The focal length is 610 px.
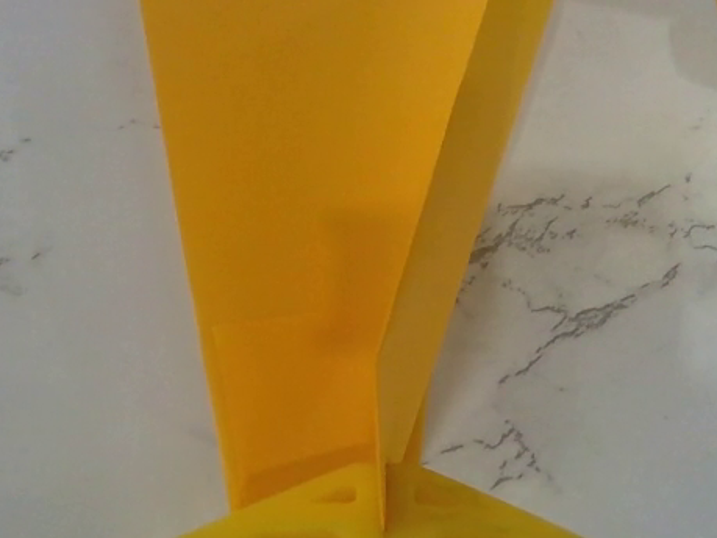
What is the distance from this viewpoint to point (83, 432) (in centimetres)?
9.0

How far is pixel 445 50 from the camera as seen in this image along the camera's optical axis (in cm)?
12.5

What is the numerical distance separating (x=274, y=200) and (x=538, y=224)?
0.166ft

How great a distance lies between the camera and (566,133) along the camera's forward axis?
0.127m

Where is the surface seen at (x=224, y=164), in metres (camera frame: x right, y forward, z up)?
(-0.023, 0.109, 0.018)

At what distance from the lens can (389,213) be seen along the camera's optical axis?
0.363 feet

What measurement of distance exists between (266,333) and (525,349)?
4.6 centimetres

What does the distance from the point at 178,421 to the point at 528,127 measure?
88 millimetres

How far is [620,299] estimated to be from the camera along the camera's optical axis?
0.115 m

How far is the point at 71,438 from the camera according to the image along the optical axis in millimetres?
90

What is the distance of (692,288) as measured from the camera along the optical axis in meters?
0.119

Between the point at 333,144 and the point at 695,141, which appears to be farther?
the point at 695,141

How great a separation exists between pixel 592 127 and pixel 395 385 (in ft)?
0.236

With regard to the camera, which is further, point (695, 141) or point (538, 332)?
point (695, 141)

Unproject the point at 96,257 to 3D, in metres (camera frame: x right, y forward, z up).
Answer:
(-0.042, 0.100, 0.002)

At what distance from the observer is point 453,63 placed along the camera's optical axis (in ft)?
0.408

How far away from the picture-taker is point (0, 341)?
0.305 ft

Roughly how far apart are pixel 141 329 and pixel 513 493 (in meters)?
0.066

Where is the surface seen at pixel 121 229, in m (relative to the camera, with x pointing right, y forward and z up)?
(-0.039, 0.103, 0.006)

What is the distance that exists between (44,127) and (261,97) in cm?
3.7
